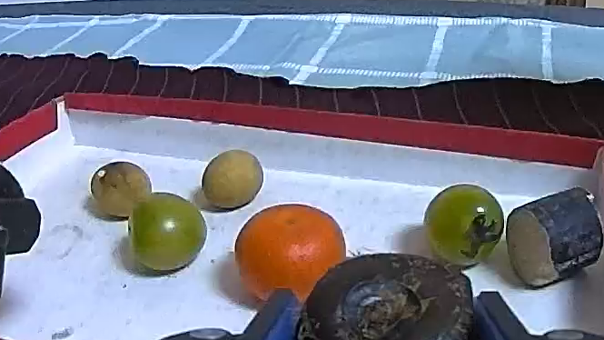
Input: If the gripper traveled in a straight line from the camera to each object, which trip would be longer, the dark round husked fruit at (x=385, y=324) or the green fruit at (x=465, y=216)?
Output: The green fruit
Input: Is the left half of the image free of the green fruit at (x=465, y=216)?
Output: Yes
